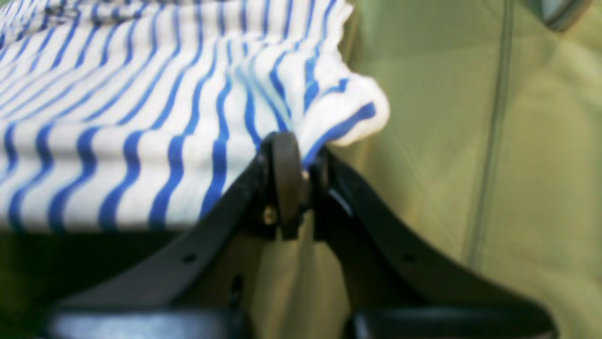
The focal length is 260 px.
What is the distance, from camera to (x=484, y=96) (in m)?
0.235

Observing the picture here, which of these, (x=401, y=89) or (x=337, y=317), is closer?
(x=337, y=317)

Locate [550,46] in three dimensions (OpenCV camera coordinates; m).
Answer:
(0.239, -0.119, 0.243)

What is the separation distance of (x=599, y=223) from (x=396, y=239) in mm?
261

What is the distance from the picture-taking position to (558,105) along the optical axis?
0.753 feet

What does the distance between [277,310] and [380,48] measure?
0.824 ft

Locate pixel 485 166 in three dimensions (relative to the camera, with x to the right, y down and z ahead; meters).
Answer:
(0.159, -0.003, 0.221)

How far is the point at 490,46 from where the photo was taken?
0.246 m

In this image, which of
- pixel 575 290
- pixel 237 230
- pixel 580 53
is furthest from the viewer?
pixel 580 53

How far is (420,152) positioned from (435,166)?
1.7 centimetres

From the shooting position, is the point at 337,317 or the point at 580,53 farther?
the point at 580,53

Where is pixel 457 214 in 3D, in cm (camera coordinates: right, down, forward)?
(12.9, 3.7, 21.2)

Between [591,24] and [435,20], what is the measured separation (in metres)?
0.149

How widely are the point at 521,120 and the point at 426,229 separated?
0.134 metres

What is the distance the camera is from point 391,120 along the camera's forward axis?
23.2 centimetres

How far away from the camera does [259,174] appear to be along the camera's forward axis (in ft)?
0.303

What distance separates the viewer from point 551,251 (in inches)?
8.00

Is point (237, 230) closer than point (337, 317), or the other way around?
point (237, 230)

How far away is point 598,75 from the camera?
23.2cm

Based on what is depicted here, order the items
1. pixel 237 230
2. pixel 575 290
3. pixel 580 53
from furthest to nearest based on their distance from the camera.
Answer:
pixel 580 53 > pixel 575 290 > pixel 237 230

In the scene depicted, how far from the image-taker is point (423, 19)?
0.842 ft

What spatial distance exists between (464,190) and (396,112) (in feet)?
0.289

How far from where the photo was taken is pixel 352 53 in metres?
0.249
